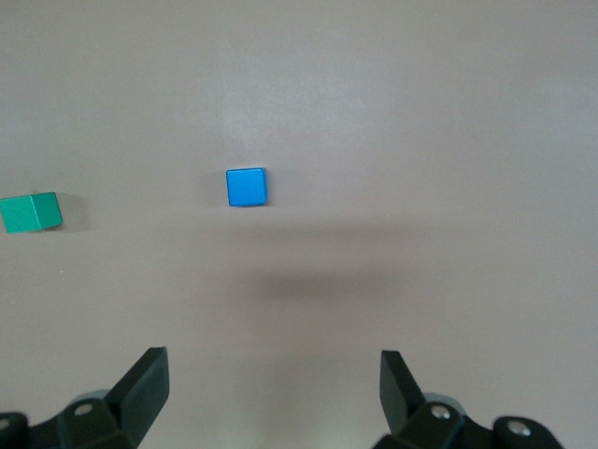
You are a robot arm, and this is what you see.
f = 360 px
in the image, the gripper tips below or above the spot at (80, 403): above
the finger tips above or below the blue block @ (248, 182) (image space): below
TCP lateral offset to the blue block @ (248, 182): left by 5.8 cm
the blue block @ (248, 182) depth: 49.2 cm
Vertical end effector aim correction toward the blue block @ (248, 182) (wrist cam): up
